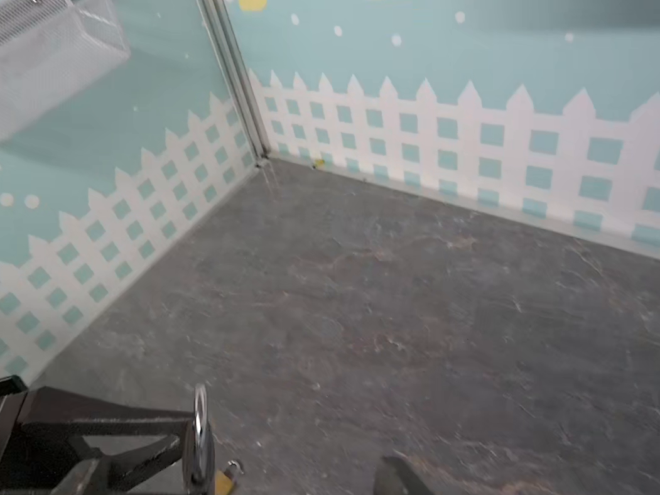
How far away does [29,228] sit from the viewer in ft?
1.970

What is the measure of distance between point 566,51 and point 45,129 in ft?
2.266

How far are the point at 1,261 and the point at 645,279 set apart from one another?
851mm

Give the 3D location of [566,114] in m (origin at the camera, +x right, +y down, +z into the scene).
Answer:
(0.261, -0.143, 0.556)

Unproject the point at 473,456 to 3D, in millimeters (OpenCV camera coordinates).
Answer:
(129, 186, 438)

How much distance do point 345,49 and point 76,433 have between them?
0.635m

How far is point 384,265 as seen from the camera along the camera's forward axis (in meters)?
0.622

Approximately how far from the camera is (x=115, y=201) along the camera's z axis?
71.0 centimetres

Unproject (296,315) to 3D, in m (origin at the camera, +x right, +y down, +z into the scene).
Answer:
(-0.053, 0.087, 0.589)

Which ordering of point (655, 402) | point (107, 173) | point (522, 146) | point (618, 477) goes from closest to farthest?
point (618, 477)
point (655, 402)
point (522, 146)
point (107, 173)

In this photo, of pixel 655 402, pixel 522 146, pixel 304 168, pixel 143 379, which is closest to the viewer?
pixel 655 402

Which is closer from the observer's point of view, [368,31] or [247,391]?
[247,391]

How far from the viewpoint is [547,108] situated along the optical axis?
565mm

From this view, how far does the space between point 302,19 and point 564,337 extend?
54.5 centimetres

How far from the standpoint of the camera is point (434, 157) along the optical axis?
0.702 metres

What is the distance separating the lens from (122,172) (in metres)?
0.704

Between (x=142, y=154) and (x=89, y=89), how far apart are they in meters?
0.139

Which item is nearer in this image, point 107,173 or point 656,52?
point 656,52

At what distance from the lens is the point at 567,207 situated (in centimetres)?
63.0

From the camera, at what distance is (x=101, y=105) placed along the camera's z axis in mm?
644

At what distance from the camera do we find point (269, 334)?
0.575 m

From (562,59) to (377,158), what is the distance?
1.003 ft

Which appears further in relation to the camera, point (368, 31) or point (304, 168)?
point (304, 168)
